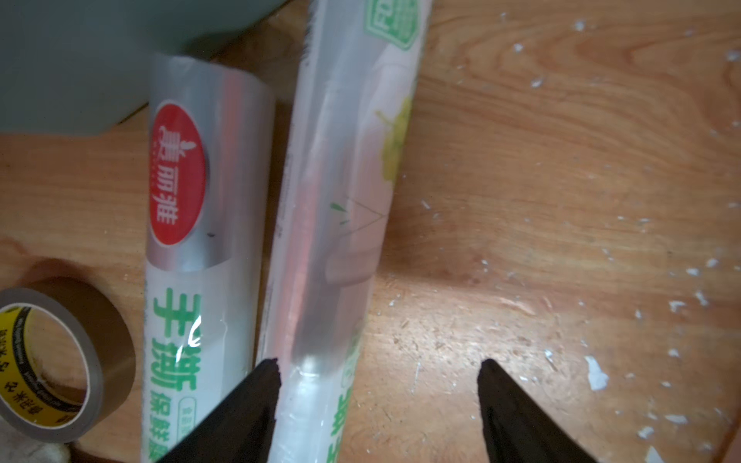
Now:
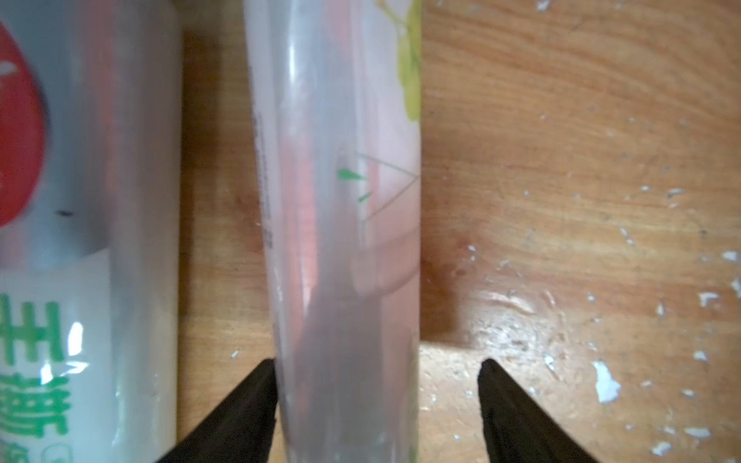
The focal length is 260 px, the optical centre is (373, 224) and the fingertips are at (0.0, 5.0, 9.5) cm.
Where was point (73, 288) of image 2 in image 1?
[209, 286]
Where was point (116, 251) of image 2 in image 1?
[234, 261]
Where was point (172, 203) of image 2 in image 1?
[261, 224]
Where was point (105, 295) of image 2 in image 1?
[225, 292]
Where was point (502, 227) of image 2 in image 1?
[508, 246]
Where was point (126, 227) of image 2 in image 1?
[236, 244]
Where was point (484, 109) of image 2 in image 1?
[493, 157]
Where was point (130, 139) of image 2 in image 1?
[244, 183]
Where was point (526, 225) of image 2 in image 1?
[527, 245]
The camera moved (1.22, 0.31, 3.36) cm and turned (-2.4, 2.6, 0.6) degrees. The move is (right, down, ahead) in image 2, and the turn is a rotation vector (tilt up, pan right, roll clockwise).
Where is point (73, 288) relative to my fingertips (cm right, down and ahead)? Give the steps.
Same point in image 1: (209, 286)
Lens distortion: small
Corrected for the turn = (209, 286) rotated by (2.4, -2.6, -0.6) degrees = (194, 278)
Disparity in x = 194 − 73 = 121 px
Pixels from centre = 194 − 373 = -179 px
Depth = (focal length × move right − pixels from centre × move ahead) / disparity = (260 × 1.22 − (-179) × 3.36) / 121 = (317.2 − (-601.44)) / 121 = 918.64 / 121 = 7.6 cm
Right of the camera = (x − centre x) × depth / focal length = (73 − 373) × 7.6 / 260 = -8.8 cm
Down from the camera = (y − centre y) × depth / focal length = (288 − 224) × 7.6 / 260 = 1.9 cm
From the fingertips = (right, down, depth) − fingertips = (-8.8, 1.9, 7.6) − (0.0, 5.0, 9.5) = (-8.8, -3.1, -1.9) cm
If I closed now, would that point be between the fingertips? no
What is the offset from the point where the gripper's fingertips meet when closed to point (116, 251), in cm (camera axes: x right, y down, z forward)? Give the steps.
Same point in image 1: (234, 261)
Lens distortion: small
Corrected for the turn = (234, 261) rotated by (2.4, -2.6, -0.6) degrees = (220, 252)
Disparity in x = 220 − 116 = 104 px
Pixels from centre = 220 − 373 = -153 px
Depth = (focal length × move right − pixels from centre × move ahead) / disparity = (260 × 1.22 − (-153) × 3.36) / 104 = (317.2 − (-514.08)) / 104 = 831.28 / 104 = 8.0 cm
Right of the camera = (x − centre x) × depth / focal length = (116 − 373) × 8.0 / 260 = -7.9 cm
Down from the camera = (y − centre y) × depth / focal length = (251 − 224) × 8.0 / 260 = 0.8 cm
From the fingertips = (right, down, depth) − fingertips = (-7.9, 0.8, 8.0) − (0.0, 5.0, 9.5) = (-7.9, -4.2, -1.5) cm
If I closed now, would that point be between the fingertips? no
